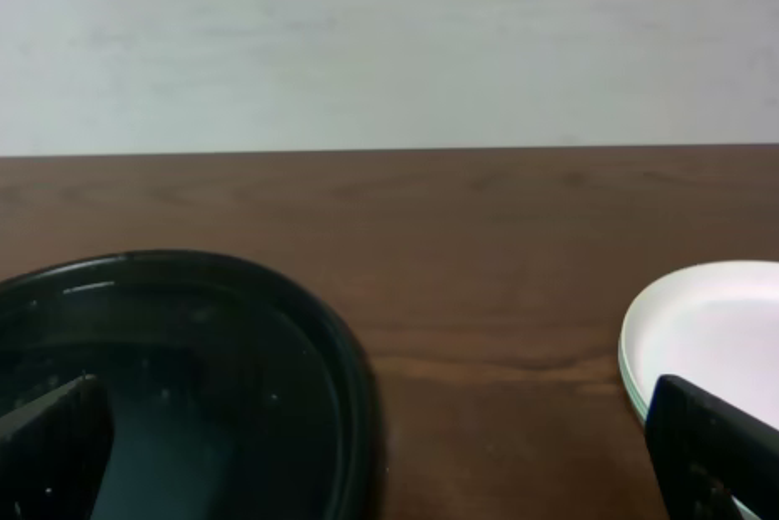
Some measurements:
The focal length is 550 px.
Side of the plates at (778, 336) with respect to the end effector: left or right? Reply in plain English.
Hmm, right.
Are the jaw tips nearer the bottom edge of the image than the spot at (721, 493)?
No.
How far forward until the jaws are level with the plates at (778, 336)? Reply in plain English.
Estimated 18.8 cm.
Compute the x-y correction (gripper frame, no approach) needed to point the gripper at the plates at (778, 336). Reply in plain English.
Shift 23.6 cm to the right and 11.8 cm down.
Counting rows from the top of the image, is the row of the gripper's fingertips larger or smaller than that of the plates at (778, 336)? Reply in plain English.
The row number is larger for the gripper's fingertips.
